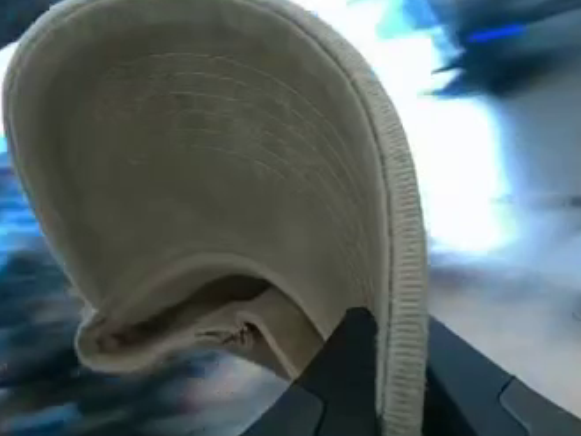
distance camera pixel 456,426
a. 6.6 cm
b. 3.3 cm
a.
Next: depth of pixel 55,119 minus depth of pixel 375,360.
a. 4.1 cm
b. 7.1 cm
b.
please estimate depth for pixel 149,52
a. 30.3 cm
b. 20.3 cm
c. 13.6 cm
c.
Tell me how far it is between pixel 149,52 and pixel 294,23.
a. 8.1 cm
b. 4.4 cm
b.
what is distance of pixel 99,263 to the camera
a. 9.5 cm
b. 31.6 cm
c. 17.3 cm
c.
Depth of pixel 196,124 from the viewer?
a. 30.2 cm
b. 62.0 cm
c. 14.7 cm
c.
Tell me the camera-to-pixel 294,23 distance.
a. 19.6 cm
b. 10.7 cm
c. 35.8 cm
b.
